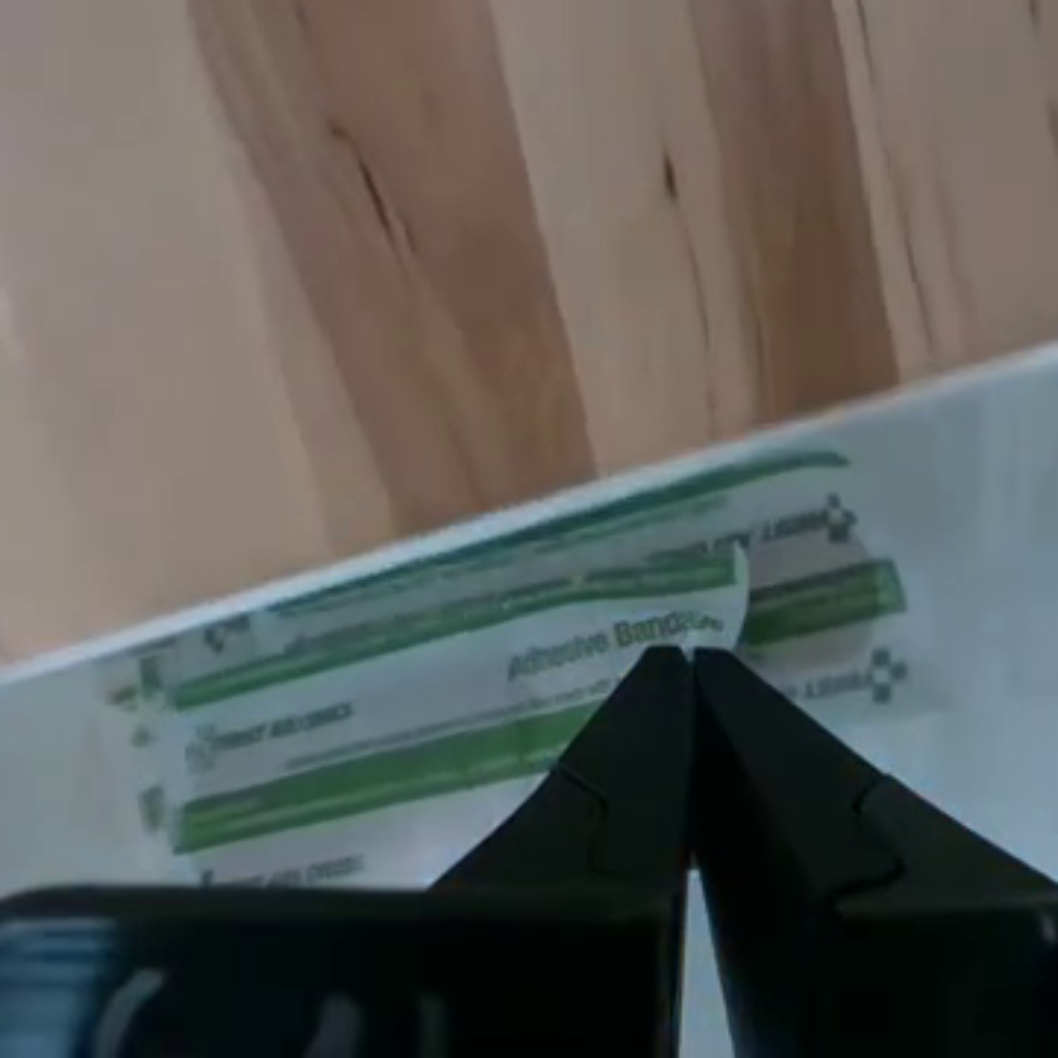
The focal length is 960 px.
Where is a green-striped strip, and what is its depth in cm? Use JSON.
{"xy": [847, 598], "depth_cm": 13.7}
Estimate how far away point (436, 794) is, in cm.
15.3
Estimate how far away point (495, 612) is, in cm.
14.6
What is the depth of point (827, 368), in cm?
13.3
